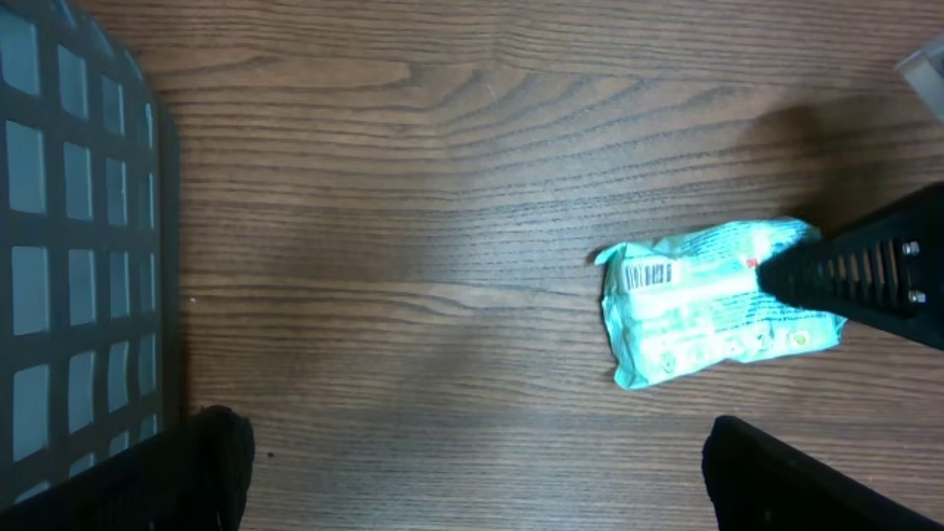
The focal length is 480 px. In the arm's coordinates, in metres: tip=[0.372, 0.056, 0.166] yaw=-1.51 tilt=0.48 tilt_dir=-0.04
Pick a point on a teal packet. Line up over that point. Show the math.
Teal packet: at (689, 311)
Where the gripper would land: (456, 335)
Offset right in the picture ~ 0.119 m
Offset up in the picture ~ 0.015 m
Picture right, in the arm's axes = (cos(yaw), sin(yaw)) = (cos(-1.51), sin(-1.51)) = (0.061, -0.998)
Picture up, in the arm's axes = (-sin(yaw), cos(yaw)) = (0.998, 0.061)
Move = offset right * picture right + offset up * picture up = 0.119 * (0.061, -0.998) + 0.015 * (0.998, 0.061) = (0.022, -0.118) m
Target = tip + move = (0.372, 0.056) + (0.022, -0.118) = (0.394, -0.062) m
Length of the move = sqrt(0.022**2 + (-0.118)**2) = 0.120 m
Already lined up (within 0.02 m)? 0.120 >= 0.02, so no
